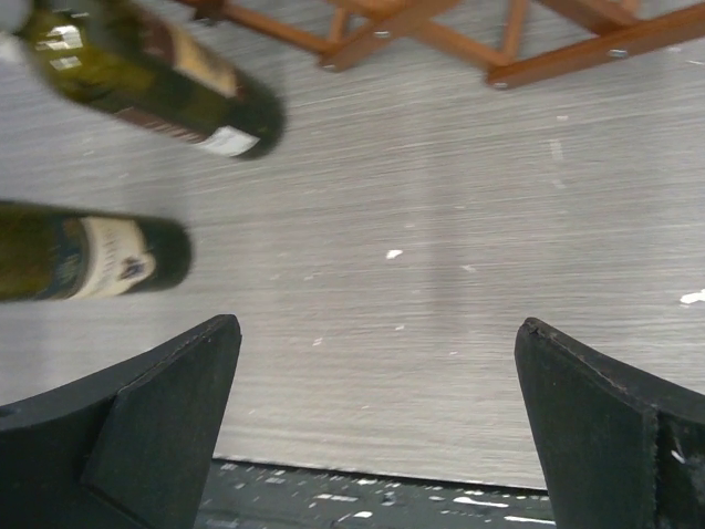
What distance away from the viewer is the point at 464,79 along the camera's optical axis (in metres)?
0.388

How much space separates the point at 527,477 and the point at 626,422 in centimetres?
33.6

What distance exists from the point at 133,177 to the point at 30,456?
1.637ft

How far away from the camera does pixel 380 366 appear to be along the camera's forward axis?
1.360ft

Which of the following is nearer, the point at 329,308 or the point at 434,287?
the point at 434,287

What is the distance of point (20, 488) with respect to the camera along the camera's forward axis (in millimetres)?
64

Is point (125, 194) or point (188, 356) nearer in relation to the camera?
point (188, 356)

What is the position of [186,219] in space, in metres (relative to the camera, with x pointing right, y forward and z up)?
(-0.165, 0.489, 0.045)

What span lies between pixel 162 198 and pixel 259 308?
0.516 ft

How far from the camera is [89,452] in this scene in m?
0.078

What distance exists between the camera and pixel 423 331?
40.1cm

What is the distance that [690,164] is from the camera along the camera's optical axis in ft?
1.077

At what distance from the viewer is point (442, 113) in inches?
15.55

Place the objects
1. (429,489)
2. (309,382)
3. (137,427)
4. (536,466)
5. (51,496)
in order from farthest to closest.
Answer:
(309,382) > (429,489) > (536,466) > (137,427) > (51,496)

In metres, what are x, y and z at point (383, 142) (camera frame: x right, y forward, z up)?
(0.027, 0.413, 0.105)

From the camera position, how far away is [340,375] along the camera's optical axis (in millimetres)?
428

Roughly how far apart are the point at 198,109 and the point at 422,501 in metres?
0.358

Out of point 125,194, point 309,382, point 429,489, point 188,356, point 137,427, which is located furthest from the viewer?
point 125,194

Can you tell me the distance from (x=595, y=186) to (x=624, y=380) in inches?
12.01

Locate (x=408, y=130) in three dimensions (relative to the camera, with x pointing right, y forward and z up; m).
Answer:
(0.048, 0.405, 0.114)

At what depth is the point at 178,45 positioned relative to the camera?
320 millimetres

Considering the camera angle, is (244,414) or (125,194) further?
(125,194)

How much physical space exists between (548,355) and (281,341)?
0.355m
